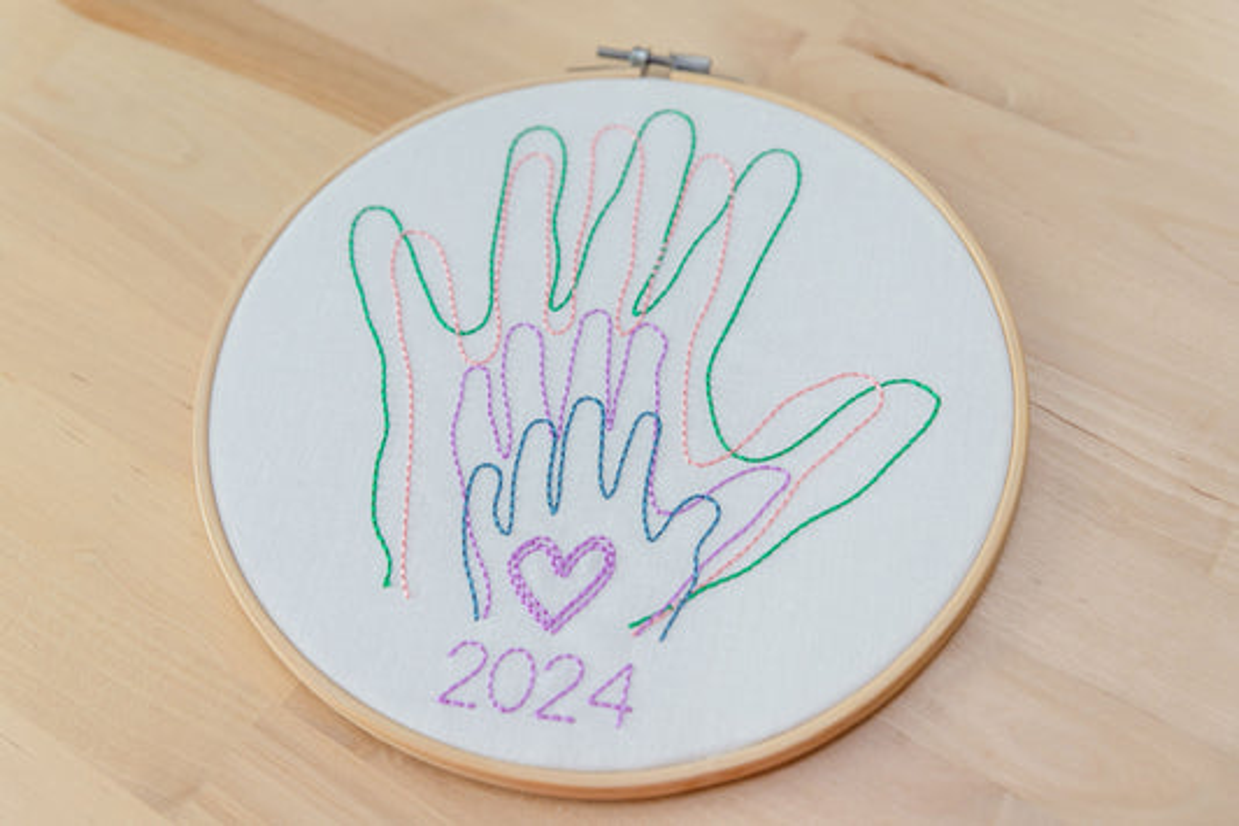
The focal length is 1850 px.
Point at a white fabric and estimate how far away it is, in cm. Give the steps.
Position in the image: (782, 345)
Edge pixels: (217, 464), (1005, 394)
Size in pixels = sqrt((1005 - 217)^2 + (464 - 394)^2) = 791 px
Actual size: about 25.6 cm
Depth = focal length * actual size / size in pixels = 1850 * 25.6 / 791 = 59.9 cm
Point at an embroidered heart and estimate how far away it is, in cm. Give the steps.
Position in the image: (563, 573)
Edge pixels: (517, 594), (614, 554)
Size in pixels = sqrt((614 - 517)^2 + (594 - 554)^2) = 105 px
Actual size: about 3.3 cm
Depth = focal length * actual size / size in pixels = 1850 * 3.3 / 105 = 58.1 cm
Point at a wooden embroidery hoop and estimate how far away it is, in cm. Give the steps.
Position in the image: (682, 771)
Edge pixels: (242, 603), (1017, 485)
Size in pixels = sqrt((1017 - 242)^2 + (603 - 485)^2) = 784 px
Actual size: about 23.4 cm
Depth = focal length * actual size / size in pixels = 1850 * 23.4 / 784 = 55.2 cm
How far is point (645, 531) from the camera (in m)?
0.583
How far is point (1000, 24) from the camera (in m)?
0.704
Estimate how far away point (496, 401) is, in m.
0.609
